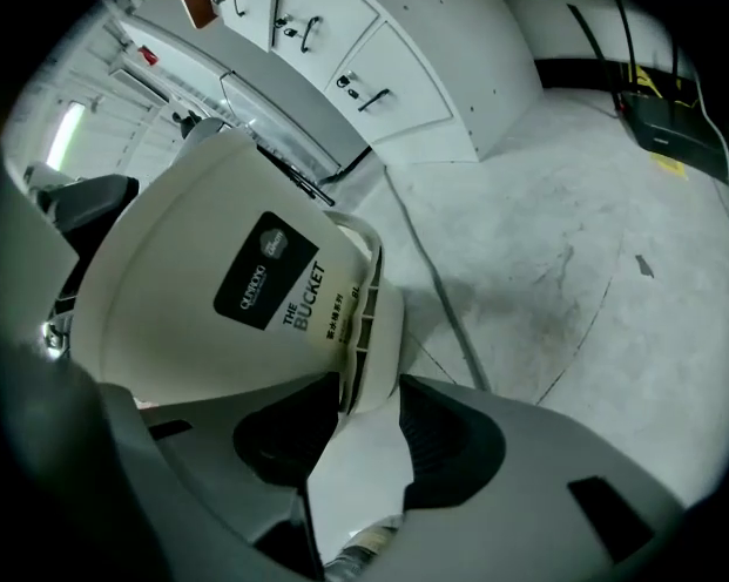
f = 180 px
Question: Which is further off, the spot at (499, 315) or the spot at (466, 220)? Tell me briefly.
Answer: The spot at (466, 220) is further.

Question: Which is further off, the spot at (515, 295) or the spot at (426, 185)? Tell me briefly.
Answer: The spot at (426, 185) is further.

Question: Which is further off, the spot at (484, 282) or the spot at (441, 202)? Tell me briefly.
Answer: The spot at (441, 202) is further.

Question: depth from camera for the spot at (487, 346)
Tell me briefly.
Answer: Roughly 137 mm.

Question: Now find how far the spot at (466, 220) is from the spot at (499, 315). Tell me briefly.
Answer: About 138 mm apart.

Question: Work out how far the spot at (441, 202) is from the spot at (484, 282). Tell me briefly.
Answer: About 164 mm apart.

Question: How much distance lies between the spot at (487, 346) and the spot at (515, 295), point to point? Tell me briefly.
Answer: It comes to 56 mm.

